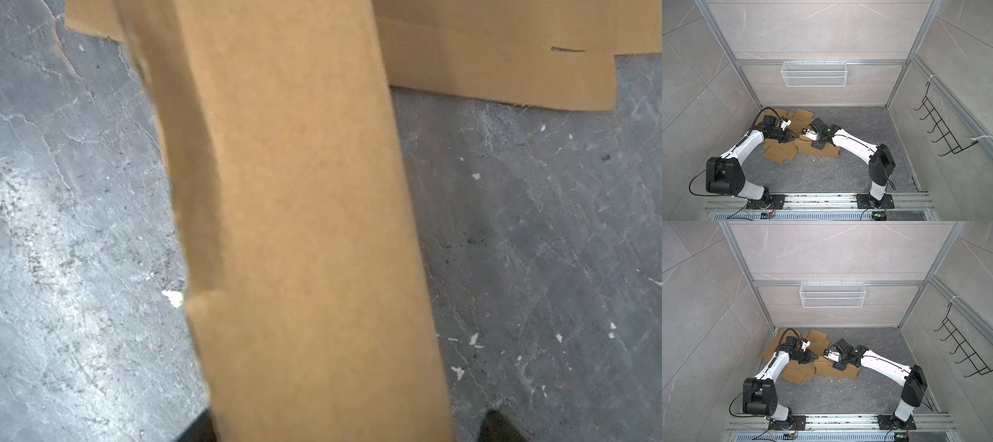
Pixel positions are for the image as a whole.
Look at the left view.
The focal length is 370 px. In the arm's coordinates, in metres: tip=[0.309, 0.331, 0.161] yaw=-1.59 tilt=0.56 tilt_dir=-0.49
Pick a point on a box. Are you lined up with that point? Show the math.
Box: pixel (305, 226)
Spot straight below the gripper: (284, 305)
Gap right in the picture ≈ -0.013 m (as if seen from straight overhead; perspective puts the point's pixel right of the landing spot)
Gap up in the picture ≈ 0.048 m
Picture right, in the arm's axes = (cos(yaw), sin(yaw)) = (cos(-1.59), sin(-1.59)) = (-0.019, -1.000)
Picture up, in the arm's axes = (-sin(yaw), cos(yaw)) = (1.000, -0.019)
Move = gap right × picture right + gap up × picture up = -0.013 × (-0.019, -1.000) + 0.048 × (1.000, -0.019) = (0.048, 0.012) m
New position = tip + move = (0.309, 0.331) + (0.048, 0.012) = (0.357, 0.343) m
Distance to move = √(0.048² + 0.012²) = 0.049 m
Lined up (within 0.02 m)? 0.049 ≥ 0.02, so no
